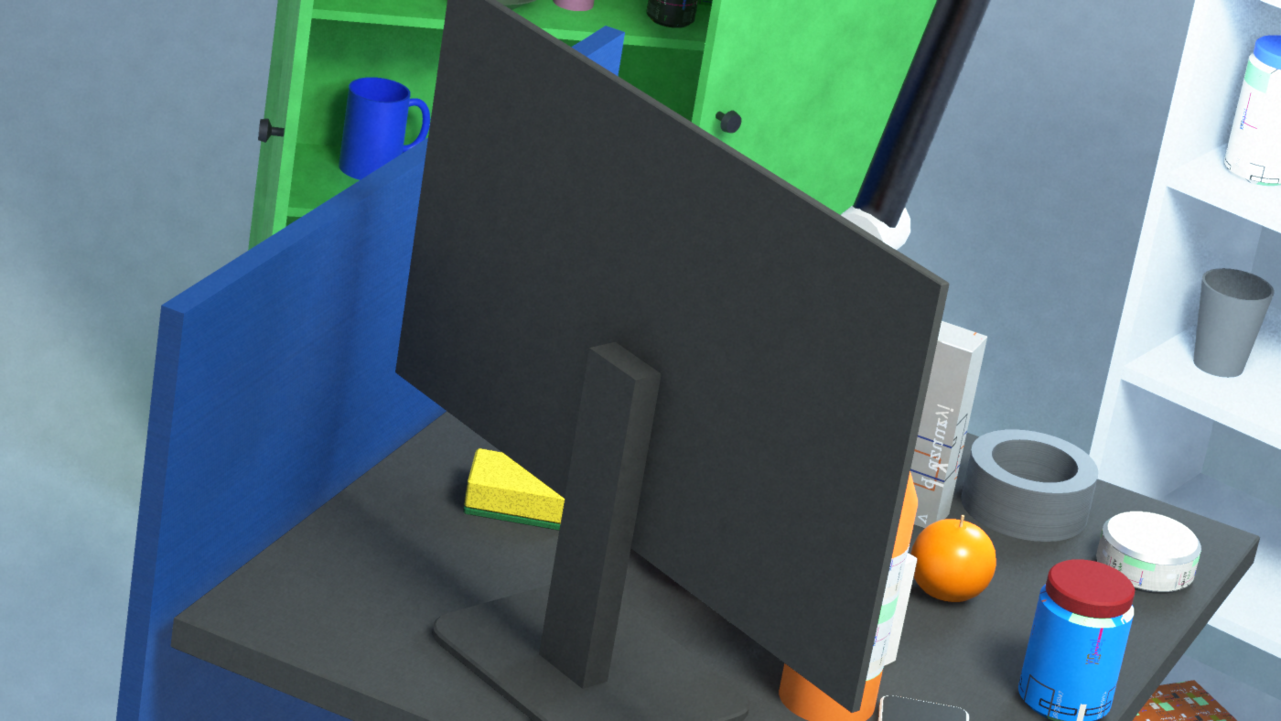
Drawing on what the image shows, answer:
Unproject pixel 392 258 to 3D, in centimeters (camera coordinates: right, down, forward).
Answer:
(-20.4, -8.4, 322.2)

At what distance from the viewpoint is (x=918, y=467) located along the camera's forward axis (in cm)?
331.6

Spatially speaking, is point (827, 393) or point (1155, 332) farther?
point (1155, 332)

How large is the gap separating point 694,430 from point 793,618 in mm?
161

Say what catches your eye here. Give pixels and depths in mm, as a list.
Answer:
- jar [1077,641]: 3045 mm
- monitor [658,378]: 2896 mm

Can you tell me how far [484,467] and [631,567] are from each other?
0.506ft

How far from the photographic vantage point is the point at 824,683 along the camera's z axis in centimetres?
281.9

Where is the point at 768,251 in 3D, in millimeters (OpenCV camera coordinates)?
(91, -78, 2779)

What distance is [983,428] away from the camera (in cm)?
523.6

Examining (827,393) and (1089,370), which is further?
(1089,370)

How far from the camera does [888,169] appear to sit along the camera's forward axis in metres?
3.331

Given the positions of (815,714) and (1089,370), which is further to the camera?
(1089,370)

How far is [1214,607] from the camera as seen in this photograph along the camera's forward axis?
131.05 inches

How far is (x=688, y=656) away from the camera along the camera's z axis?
3.068 m

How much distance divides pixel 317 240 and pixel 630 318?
0.992 ft

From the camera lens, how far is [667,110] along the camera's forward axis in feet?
9.324

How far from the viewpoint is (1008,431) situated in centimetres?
341.6

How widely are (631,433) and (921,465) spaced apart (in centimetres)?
47.9
